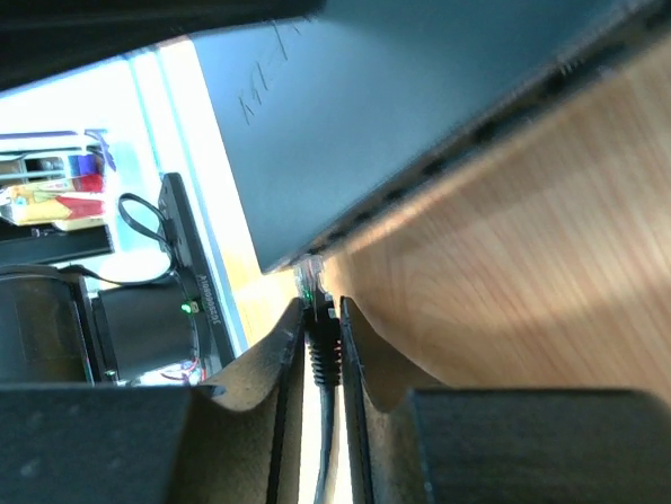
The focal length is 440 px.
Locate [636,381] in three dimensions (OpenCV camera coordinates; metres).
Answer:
(0.054, 0.023, 0.079)

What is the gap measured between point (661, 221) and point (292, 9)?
0.258ft

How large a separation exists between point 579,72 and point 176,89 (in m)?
0.276

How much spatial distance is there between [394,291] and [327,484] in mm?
89

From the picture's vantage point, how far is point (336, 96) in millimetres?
97

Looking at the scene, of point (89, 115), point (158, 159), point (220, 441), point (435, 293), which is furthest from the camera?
point (89, 115)

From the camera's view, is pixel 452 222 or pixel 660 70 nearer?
pixel 660 70

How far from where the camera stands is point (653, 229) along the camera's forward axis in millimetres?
72

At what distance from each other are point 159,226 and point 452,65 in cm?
31.0

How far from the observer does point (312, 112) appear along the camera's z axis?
0.106 m

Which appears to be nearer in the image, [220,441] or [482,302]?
[220,441]

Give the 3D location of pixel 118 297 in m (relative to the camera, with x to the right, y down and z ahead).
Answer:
(-0.139, 0.029, 0.278)

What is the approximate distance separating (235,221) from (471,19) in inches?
7.59

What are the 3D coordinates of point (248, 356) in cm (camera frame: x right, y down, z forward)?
(-1.8, 2.2, 9.3)

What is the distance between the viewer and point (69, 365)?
239mm

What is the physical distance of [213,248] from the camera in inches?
11.22

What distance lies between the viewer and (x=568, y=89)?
71mm

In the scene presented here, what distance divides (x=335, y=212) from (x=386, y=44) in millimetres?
40

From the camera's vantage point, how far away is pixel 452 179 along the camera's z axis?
0.347 feet

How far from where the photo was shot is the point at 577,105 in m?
0.078

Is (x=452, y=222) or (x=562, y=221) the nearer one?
(x=562, y=221)

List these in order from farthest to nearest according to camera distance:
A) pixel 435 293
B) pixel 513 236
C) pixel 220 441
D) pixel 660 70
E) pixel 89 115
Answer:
pixel 89 115 → pixel 435 293 → pixel 513 236 → pixel 660 70 → pixel 220 441

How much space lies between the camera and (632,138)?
71 millimetres
